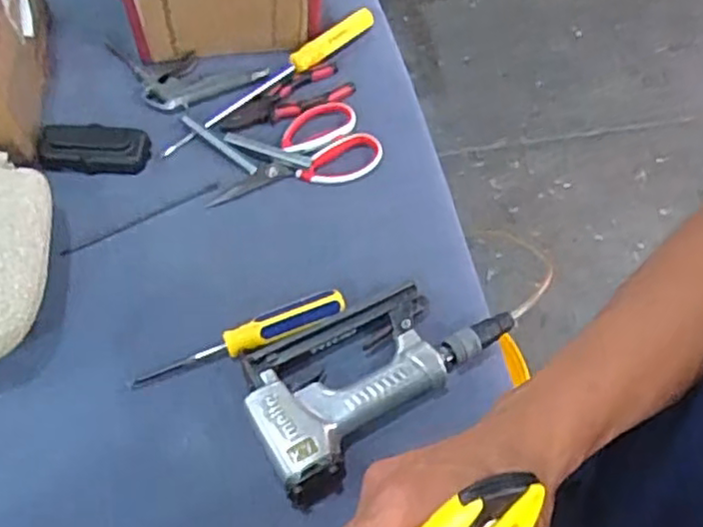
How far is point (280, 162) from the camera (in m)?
0.707
